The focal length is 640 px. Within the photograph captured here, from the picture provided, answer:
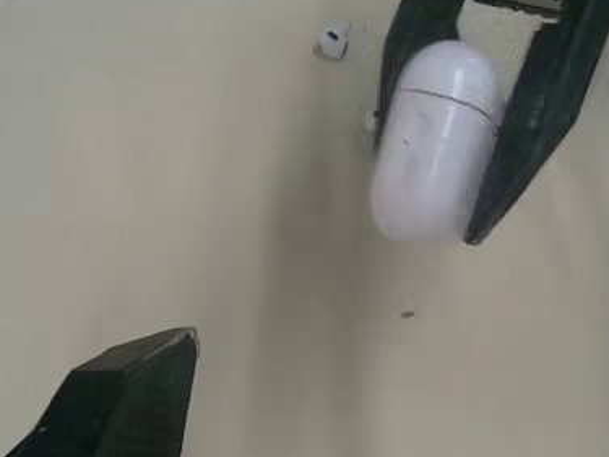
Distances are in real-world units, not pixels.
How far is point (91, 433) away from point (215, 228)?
0.639 feet

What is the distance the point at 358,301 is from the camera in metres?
0.246

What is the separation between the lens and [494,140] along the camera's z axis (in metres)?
0.127

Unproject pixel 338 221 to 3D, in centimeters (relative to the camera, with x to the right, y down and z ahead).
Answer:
(1.4, -0.3, 26.8)

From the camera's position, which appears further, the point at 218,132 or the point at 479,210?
the point at 218,132

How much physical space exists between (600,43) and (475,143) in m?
0.040

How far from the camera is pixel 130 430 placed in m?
0.073

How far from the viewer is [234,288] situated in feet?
0.801

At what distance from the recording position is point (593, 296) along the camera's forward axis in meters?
0.252

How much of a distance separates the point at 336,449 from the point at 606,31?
14.7cm

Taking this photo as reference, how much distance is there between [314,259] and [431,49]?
135 mm

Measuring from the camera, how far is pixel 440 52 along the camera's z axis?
13.0 cm

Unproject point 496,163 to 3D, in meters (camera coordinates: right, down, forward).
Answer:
(0.037, -0.013, 0.124)

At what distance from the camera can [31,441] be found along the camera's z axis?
68mm

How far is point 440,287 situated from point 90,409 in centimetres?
19.5

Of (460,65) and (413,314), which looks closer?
(460,65)

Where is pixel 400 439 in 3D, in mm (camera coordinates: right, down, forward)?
(33, 72, 212)

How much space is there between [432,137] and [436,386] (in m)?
0.128

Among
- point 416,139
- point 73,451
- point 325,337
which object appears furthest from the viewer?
point 325,337

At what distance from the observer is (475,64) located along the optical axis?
128mm

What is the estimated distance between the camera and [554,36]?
0.136m

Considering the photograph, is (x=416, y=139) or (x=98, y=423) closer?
(x=98, y=423)

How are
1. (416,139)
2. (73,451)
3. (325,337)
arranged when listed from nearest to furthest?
1. (73,451)
2. (416,139)
3. (325,337)
